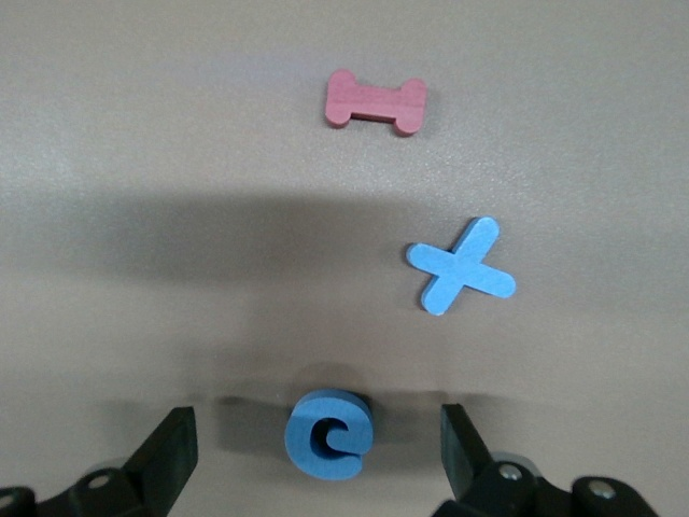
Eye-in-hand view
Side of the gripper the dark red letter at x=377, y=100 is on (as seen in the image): right
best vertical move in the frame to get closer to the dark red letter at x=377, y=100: up
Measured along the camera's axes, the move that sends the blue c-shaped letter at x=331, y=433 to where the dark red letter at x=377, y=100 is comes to 15 mm right, 113 mm up and 14 mm back.
